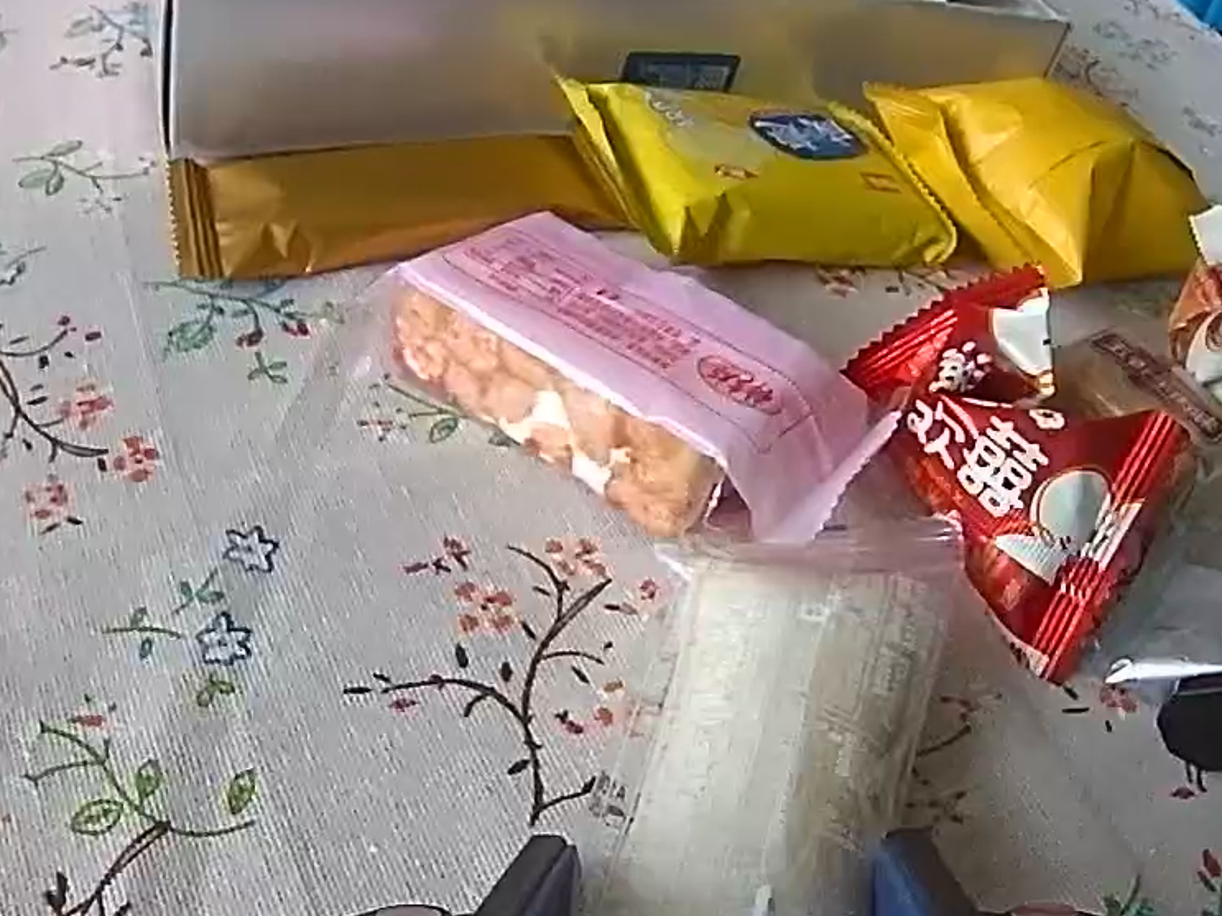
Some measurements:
The true width of the pink packet at x=629, y=377 is 4.1 cm.
In this image, the depth of the red packet at x=1048, y=495 is roughly 20.8 cm.
Between the pink packet at x=629, y=377 and the pink-lined box at x=282, y=58, the one that comes first in depth is the pink packet.
